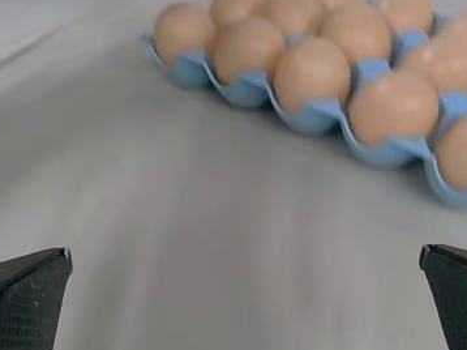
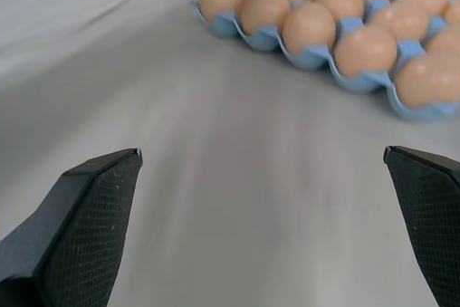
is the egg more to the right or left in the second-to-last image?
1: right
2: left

1

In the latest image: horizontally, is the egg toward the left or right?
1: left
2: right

2

